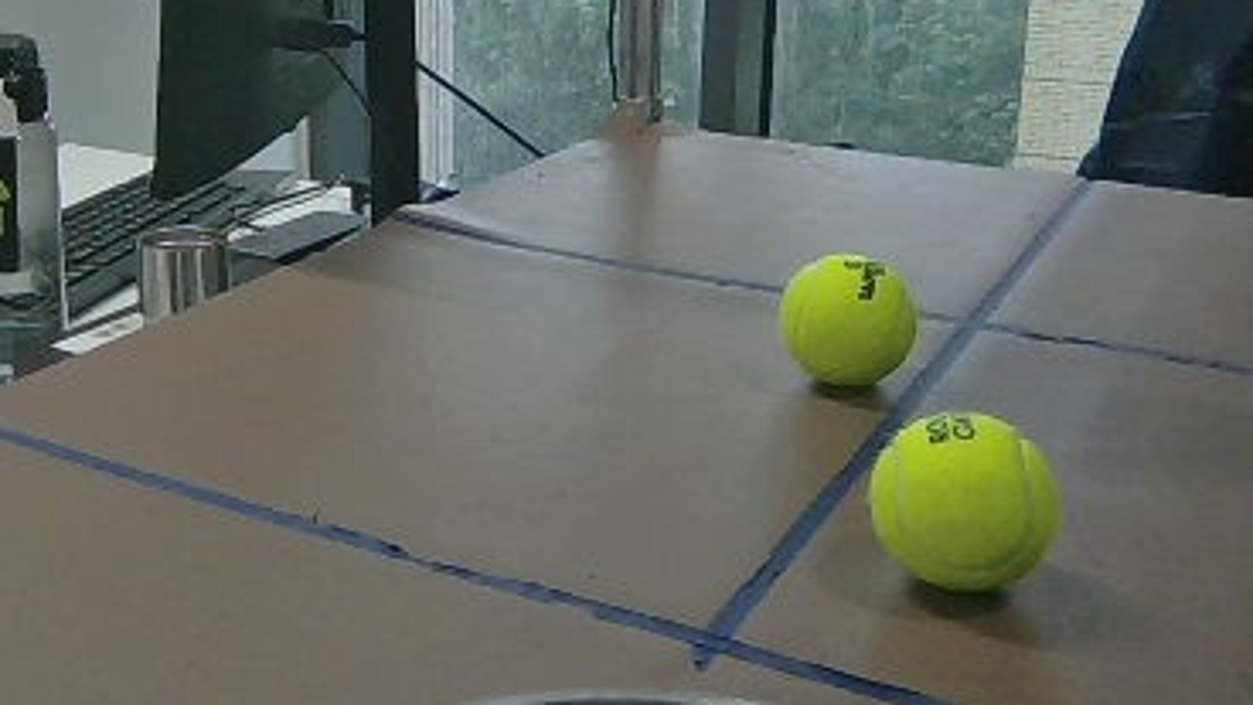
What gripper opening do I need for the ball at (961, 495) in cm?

Maybe 7 cm.

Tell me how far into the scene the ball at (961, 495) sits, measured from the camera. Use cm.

The ball at (961, 495) sits about 58 cm away.

